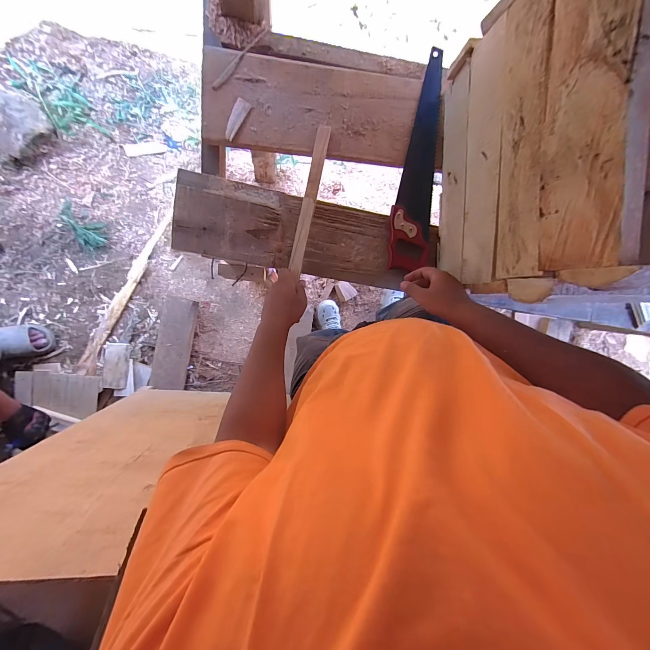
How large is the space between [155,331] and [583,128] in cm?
139.4

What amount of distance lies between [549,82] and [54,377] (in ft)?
5.256

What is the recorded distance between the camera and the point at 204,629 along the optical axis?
0.159 m

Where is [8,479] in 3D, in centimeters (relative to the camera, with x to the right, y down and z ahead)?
(-54.4, 26.5, 50.9)

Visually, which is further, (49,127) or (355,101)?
(49,127)

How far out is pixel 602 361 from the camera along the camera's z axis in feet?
1.072

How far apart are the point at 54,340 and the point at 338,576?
1486mm

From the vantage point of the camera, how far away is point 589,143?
0.315 m

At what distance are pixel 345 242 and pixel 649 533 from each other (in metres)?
0.583

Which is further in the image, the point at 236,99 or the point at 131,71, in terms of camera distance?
the point at 131,71

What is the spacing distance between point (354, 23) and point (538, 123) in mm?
2297

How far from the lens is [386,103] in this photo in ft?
2.038

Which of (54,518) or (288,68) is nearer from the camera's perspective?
(54,518)

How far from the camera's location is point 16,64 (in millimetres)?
1421

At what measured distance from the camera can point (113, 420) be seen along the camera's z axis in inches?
31.93

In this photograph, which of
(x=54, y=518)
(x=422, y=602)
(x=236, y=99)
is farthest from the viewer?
(x=236, y=99)

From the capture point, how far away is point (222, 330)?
130.0 centimetres

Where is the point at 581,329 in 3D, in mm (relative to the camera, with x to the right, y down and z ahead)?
(1227, 24, 1418)

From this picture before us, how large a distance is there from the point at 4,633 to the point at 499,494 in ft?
1.748

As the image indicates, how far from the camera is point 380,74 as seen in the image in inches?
24.38

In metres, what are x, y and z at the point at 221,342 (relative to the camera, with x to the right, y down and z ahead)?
(-0.451, 0.075, 1.292)

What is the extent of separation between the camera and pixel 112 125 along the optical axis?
147.3 cm

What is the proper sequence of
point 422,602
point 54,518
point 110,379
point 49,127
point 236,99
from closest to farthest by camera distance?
1. point 422,602
2. point 54,518
3. point 236,99
4. point 110,379
5. point 49,127
